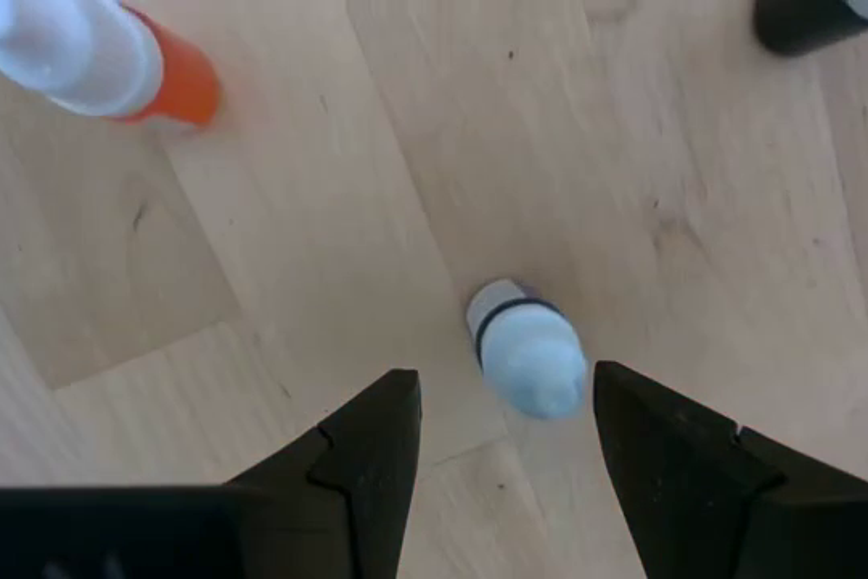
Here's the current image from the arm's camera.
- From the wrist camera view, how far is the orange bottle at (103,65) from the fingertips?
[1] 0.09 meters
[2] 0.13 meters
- 1
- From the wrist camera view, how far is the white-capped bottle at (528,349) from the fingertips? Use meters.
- 0.03 meters.
